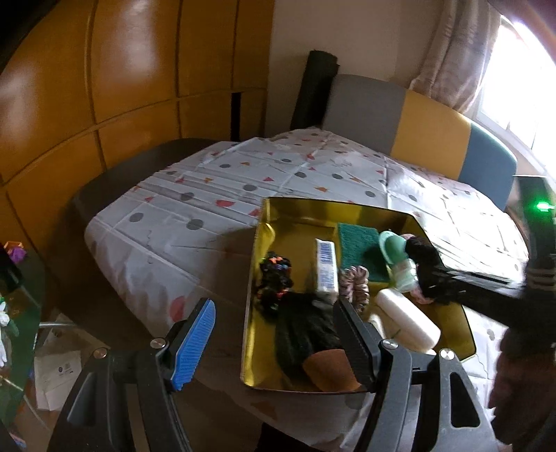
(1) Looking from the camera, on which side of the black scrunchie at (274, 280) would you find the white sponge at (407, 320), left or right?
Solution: right
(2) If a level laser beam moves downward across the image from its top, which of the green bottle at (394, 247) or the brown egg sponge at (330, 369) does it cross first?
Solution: the green bottle
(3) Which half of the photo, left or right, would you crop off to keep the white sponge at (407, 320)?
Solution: left
